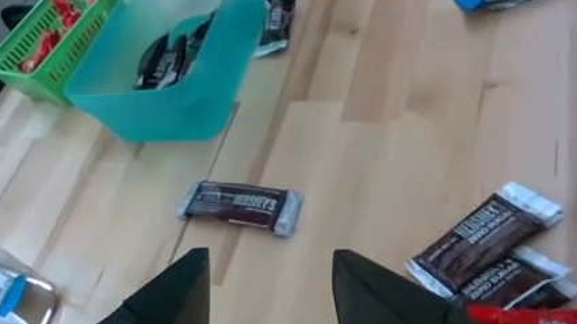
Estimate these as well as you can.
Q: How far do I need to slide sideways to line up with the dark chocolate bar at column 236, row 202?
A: left: 0.8 centimetres
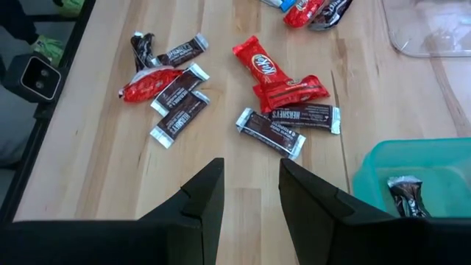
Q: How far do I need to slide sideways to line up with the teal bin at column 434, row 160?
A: right: 18.2 centimetres
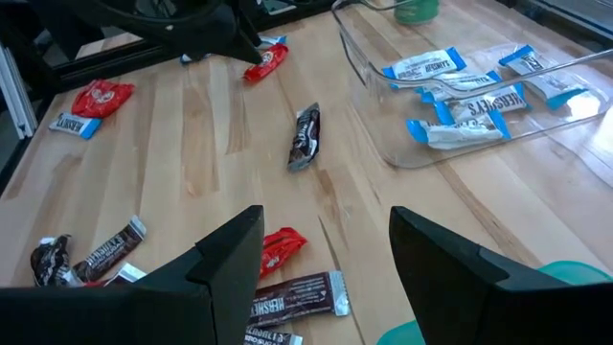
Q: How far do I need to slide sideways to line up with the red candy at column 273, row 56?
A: left: 5.8 centimetres
